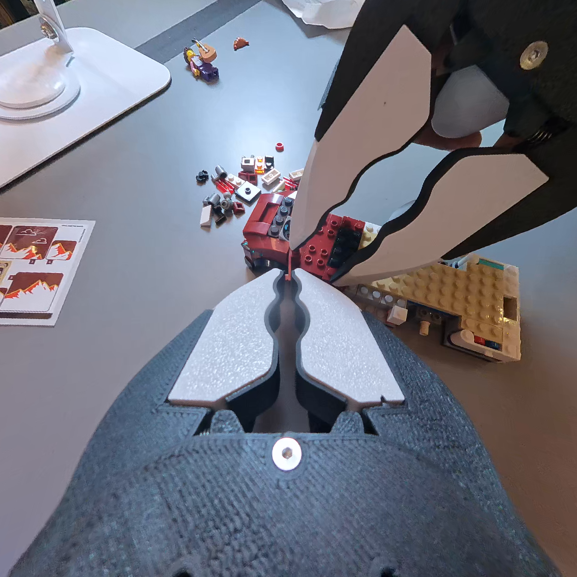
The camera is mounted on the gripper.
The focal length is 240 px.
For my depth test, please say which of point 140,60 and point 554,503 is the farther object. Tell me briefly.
Point 140,60, by depth.
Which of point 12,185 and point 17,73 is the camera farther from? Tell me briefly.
Point 17,73, by depth.
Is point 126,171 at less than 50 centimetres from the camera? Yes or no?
yes
